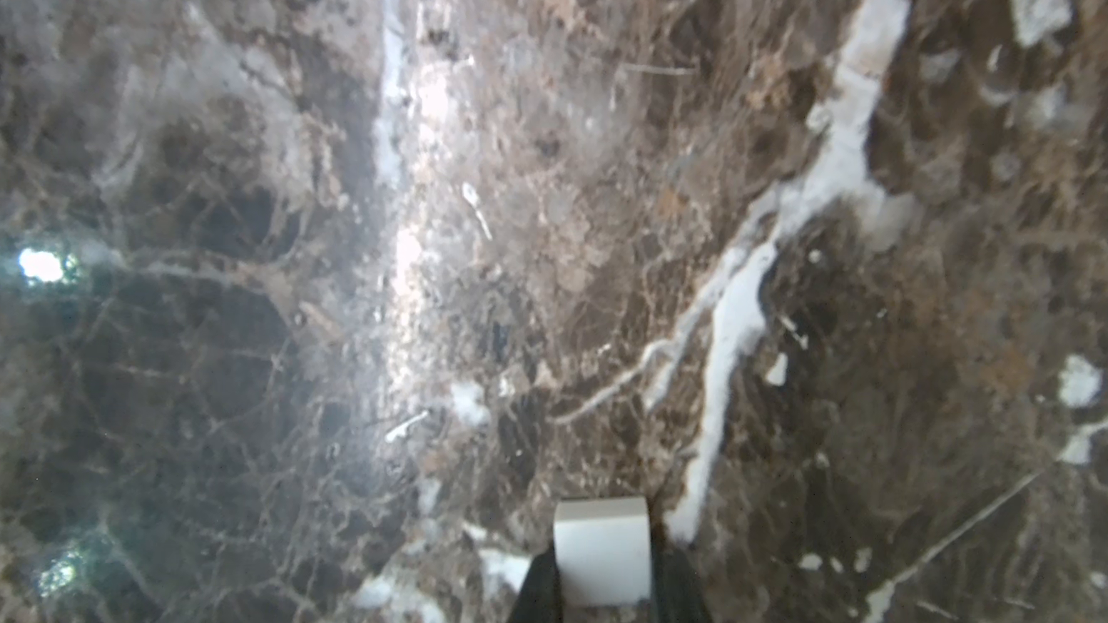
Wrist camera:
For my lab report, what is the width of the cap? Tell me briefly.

18 mm or so.

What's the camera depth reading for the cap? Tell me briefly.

Roughly 91 mm.

